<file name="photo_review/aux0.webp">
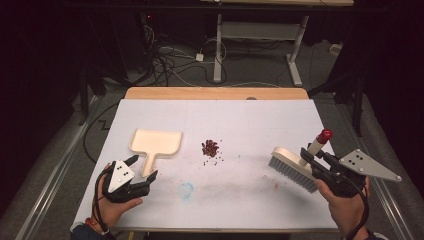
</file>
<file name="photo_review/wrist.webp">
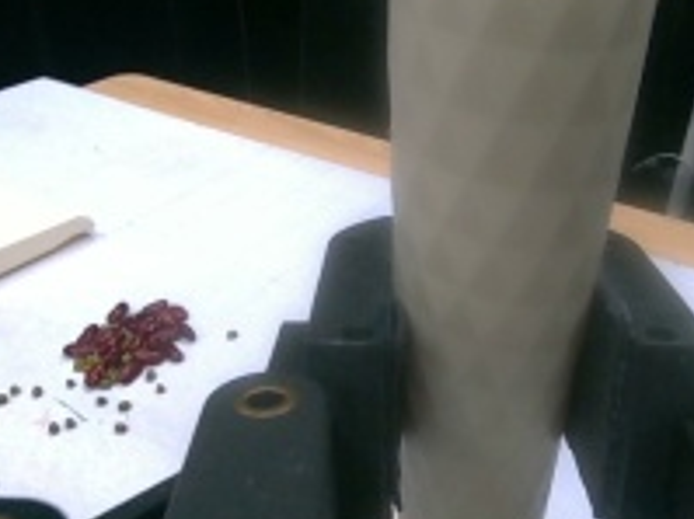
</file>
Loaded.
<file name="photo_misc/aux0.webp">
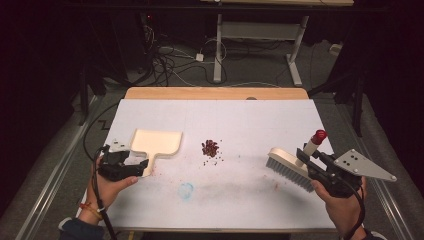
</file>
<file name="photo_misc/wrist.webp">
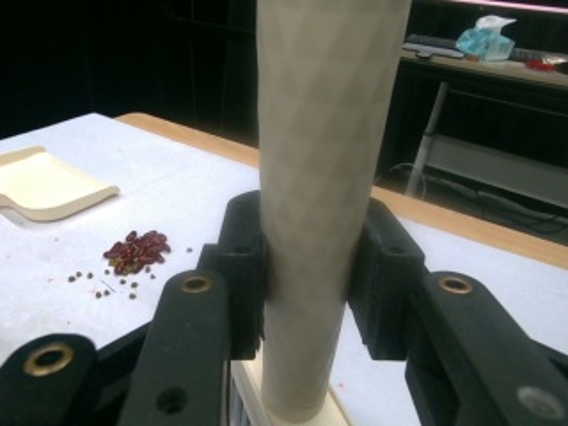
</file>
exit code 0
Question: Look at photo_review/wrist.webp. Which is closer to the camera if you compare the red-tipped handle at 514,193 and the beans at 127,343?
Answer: red-tipped handle

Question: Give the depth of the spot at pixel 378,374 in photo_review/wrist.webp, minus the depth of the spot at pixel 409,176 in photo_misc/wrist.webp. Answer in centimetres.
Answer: -174.4

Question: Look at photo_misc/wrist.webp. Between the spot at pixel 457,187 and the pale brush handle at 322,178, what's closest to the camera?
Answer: pale brush handle at 322,178

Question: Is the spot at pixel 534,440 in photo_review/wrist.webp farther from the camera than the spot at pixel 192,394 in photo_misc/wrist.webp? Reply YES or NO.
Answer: YES

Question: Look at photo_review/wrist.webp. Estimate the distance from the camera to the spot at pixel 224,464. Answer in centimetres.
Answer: 6.3

